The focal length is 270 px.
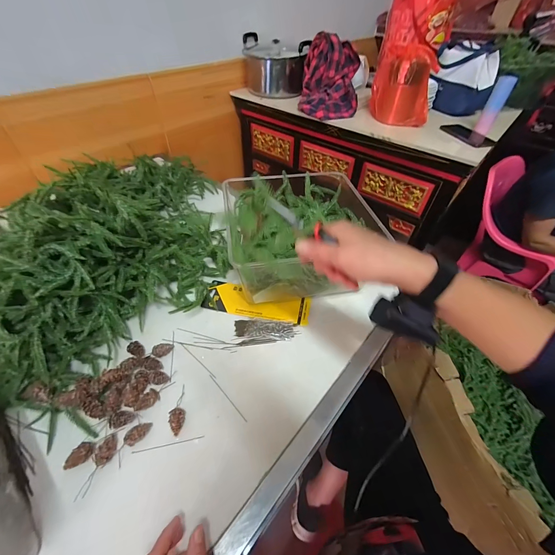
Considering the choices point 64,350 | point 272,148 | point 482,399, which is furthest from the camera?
point 272,148

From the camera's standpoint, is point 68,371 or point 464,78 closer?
point 68,371

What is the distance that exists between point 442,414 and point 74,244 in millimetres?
943

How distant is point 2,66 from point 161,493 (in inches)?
56.68

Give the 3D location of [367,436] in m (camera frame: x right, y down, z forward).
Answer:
(0.201, 0.354, 0.596)

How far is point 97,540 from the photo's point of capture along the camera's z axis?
330 millimetres

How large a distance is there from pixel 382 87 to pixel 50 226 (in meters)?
0.989

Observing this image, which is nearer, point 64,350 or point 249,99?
point 64,350

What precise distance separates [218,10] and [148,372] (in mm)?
1454

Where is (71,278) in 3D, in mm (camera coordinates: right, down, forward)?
(-351, 2, 456)

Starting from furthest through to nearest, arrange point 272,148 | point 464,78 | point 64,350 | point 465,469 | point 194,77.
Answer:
point 272,148, point 194,77, point 464,78, point 465,469, point 64,350

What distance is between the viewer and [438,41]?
108.4 centimetres

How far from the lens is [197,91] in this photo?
1.058 m

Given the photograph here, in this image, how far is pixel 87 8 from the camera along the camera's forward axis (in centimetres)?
101.4

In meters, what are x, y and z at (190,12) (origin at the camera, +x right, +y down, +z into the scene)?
(-0.363, -1.106, 1.116)

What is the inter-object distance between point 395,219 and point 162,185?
823 mm

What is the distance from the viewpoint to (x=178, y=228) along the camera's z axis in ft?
2.169

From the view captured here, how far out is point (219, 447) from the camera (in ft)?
1.276

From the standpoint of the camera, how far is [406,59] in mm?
784

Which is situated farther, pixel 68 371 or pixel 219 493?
pixel 68 371

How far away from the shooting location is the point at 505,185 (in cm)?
131.1

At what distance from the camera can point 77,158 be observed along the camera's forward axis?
89.5cm

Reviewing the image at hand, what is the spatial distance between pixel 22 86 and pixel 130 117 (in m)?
0.448
